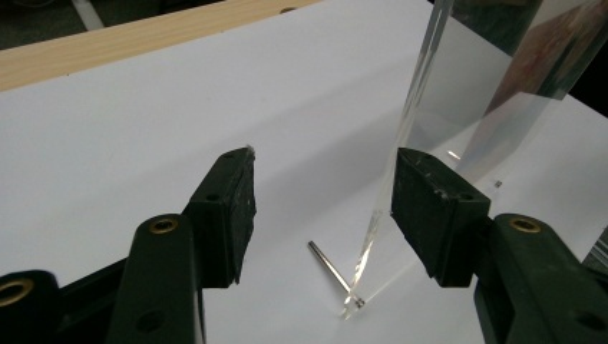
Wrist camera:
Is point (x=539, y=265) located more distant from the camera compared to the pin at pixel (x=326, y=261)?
no

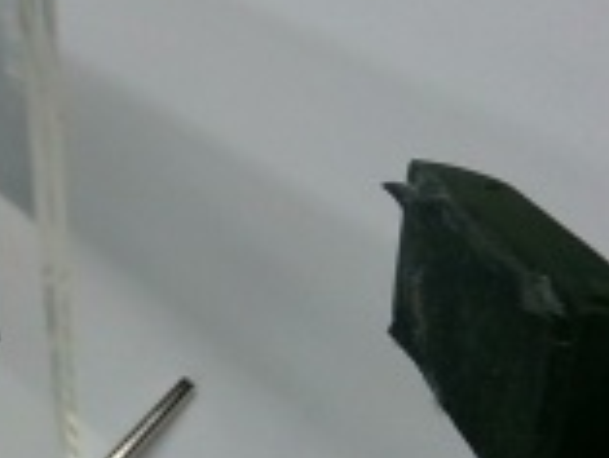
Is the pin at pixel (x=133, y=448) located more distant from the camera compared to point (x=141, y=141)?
no

